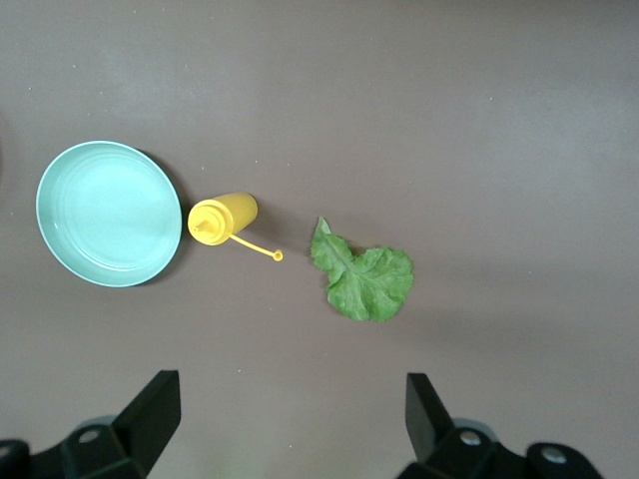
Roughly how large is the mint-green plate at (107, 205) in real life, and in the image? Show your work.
Actual size ≈ 19.9 cm
Edge pixels: (54, 159), (163, 268)
Size in pixels = sqrt((163 - 54)^2 + (268 - 159)^2) = 154 px
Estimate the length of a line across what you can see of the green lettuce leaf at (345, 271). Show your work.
Actual size ≈ 14.2 cm
Edge pixels: (312, 257), (405, 297)
Size in pixels = sqrt((405 - 312)^2 + (297 - 257)^2) = 101 px
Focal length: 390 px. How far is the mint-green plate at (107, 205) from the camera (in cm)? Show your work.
Depth = focal length * actual size / size in pixels = 390 * 19.9 / 154 = 50.4 cm
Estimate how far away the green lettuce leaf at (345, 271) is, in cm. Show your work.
Depth = focal length * actual size / size in pixels = 390 * 14.2 / 101 = 54.8 cm
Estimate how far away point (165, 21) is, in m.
0.49
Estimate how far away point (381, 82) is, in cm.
49.7
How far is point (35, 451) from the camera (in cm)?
62.2
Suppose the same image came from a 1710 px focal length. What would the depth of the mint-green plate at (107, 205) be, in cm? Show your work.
Depth = focal length * actual size / size in pixels = 1710 * 19.9 / 154 = 221.0 cm
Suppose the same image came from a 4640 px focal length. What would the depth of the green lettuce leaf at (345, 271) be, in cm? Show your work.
Depth = focal length * actual size / size in pixels = 4640 * 14.2 / 101 = 652.4 cm
